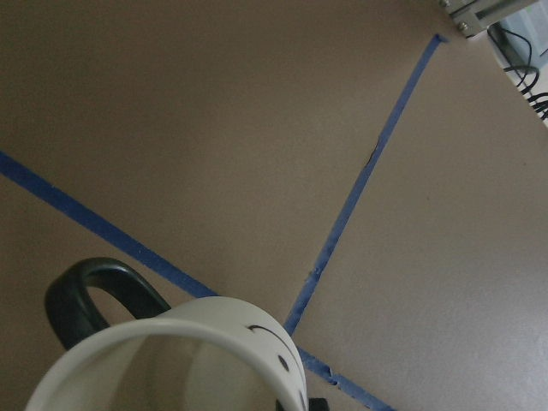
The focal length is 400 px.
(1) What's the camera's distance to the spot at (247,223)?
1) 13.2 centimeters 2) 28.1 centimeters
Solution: 2) 28.1 centimeters
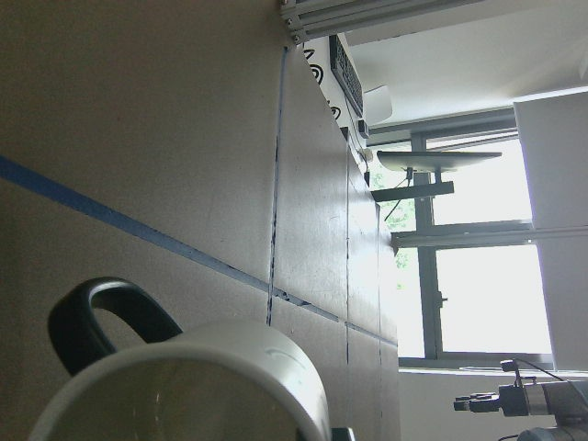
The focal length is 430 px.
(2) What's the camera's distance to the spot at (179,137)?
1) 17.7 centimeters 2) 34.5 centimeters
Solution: 2) 34.5 centimeters
